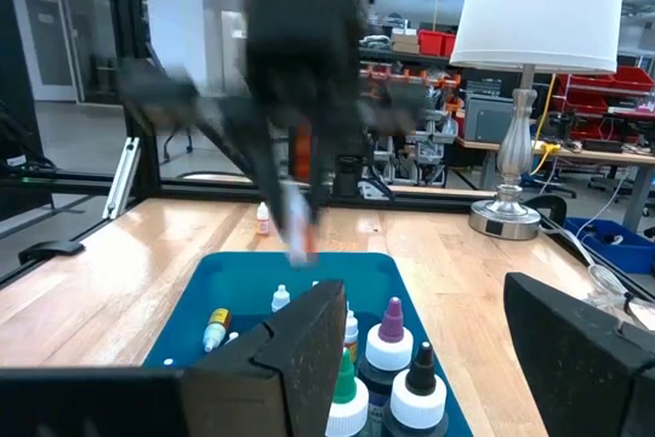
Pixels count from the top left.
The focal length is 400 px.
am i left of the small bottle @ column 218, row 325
No.

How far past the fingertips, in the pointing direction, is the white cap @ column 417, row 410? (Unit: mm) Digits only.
48

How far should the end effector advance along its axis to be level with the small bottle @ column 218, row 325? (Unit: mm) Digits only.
202

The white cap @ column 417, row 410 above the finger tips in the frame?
No.

